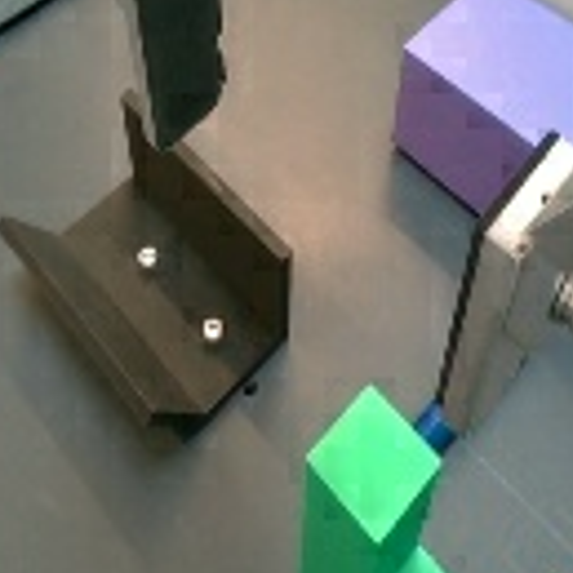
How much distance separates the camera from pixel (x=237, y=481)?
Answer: 31.4 centimeters
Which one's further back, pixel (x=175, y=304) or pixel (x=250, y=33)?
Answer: pixel (x=250, y=33)
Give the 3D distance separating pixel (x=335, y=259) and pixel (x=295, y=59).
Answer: 13.0 centimeters
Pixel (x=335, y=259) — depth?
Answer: 37.9 centimeters
